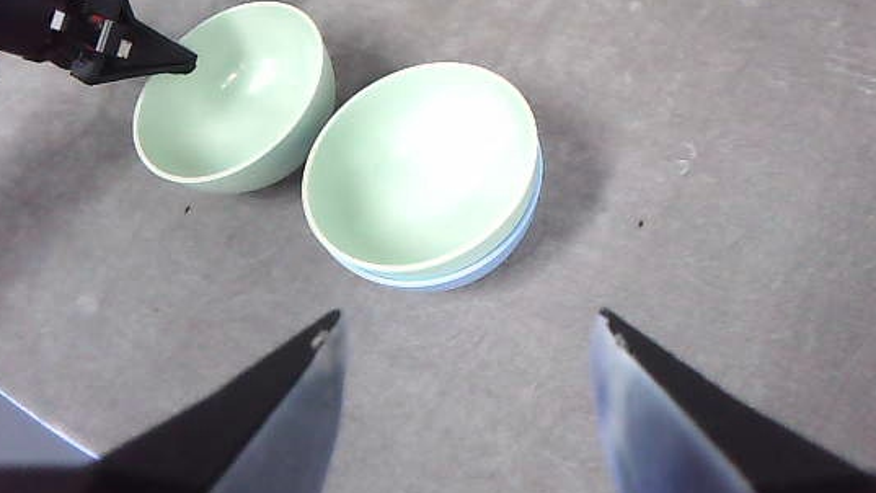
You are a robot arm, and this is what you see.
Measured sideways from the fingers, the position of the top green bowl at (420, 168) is 3.2 centimeters to the left.
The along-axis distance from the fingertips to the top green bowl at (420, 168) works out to 32.4 centimeters.
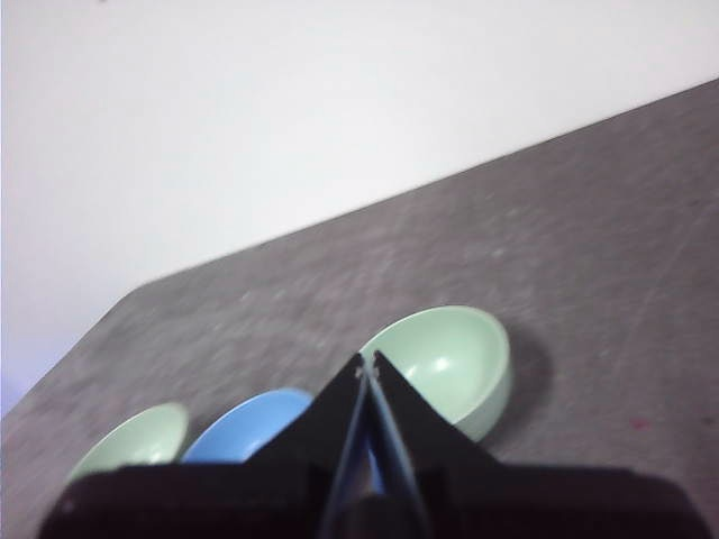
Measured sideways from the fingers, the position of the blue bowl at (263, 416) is 9.2 centimeters to the left.
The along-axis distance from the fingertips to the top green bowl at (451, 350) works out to 25.7 centimeters.
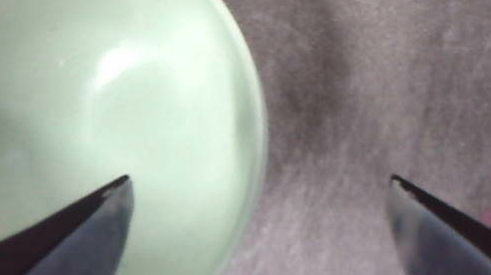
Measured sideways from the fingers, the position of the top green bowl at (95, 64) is 7.4 centimeters to the left.
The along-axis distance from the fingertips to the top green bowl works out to 7.8 centimeters.
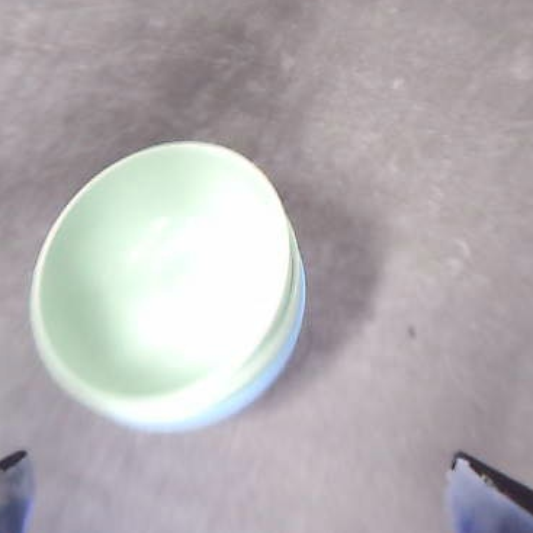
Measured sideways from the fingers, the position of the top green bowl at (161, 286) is 4.7 centimeters to the left.
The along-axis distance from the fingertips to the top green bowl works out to 25.7 centimeters.
